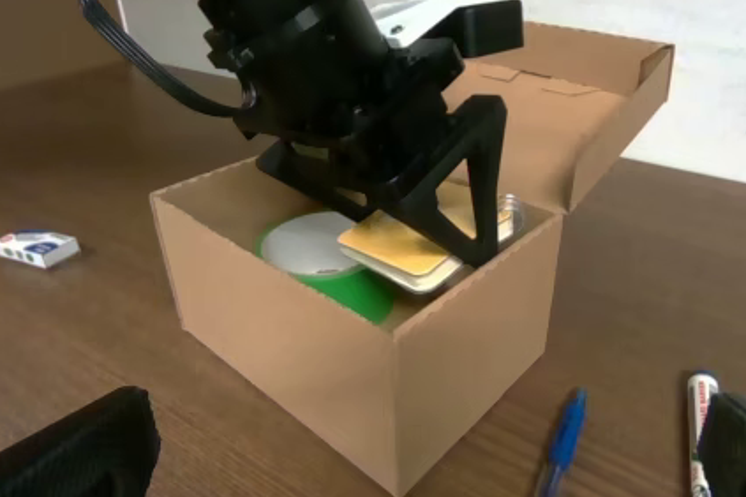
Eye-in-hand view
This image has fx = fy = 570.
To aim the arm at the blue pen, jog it 6.6 cm right and 15.9 cm down.
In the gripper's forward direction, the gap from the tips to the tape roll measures 23.1 cm.
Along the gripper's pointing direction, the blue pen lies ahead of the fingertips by 14.0 cm.
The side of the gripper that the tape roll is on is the left.
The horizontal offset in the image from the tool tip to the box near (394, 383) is 1.5 cm left.
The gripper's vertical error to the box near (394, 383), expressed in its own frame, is 9.0 cm down.
